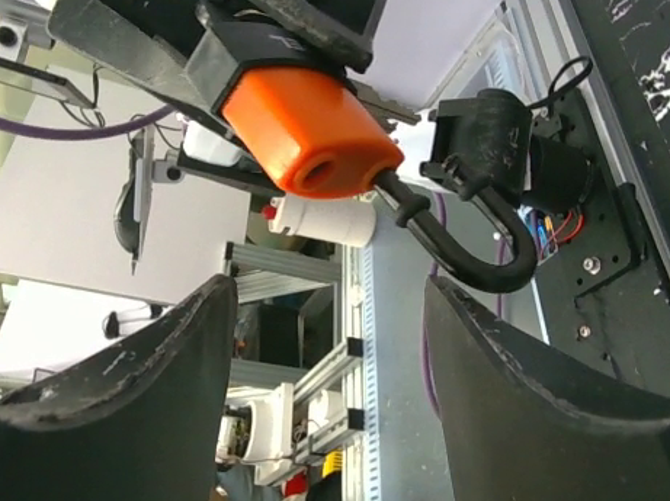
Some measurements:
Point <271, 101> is 341 mm above the tabletop.
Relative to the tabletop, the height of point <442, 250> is 295 mm.
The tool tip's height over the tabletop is 312 mm.
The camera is 362 mm above the tabletop.
